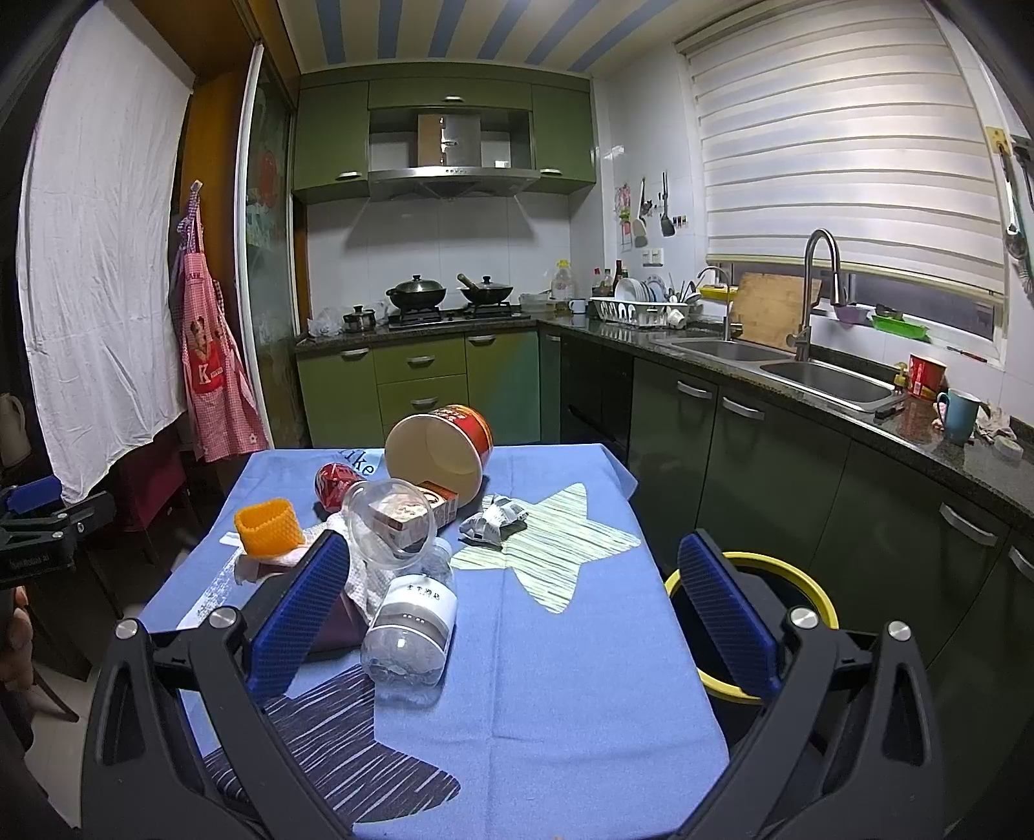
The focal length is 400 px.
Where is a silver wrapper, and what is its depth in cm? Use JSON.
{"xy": [486, 529], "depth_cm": 44.5}
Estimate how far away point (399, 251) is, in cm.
220.8
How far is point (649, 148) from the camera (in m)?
1.65
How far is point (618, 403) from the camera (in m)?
1.43
